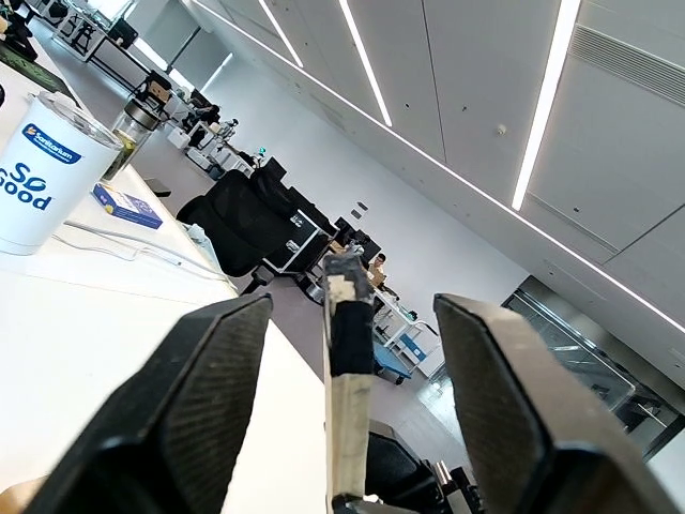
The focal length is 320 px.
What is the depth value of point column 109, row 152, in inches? 14.3 inches from the camera.
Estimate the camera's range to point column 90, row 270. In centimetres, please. Its depth is about 44.0 centimetres.
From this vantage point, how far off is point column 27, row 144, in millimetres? Estimated at 322 millimetres.
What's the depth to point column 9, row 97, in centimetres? Roughly 67.2 centimetres from the viewpoint.
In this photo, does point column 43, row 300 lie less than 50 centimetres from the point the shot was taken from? Yes.
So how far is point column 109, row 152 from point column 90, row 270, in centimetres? Straight line: 17.2 centimetres.
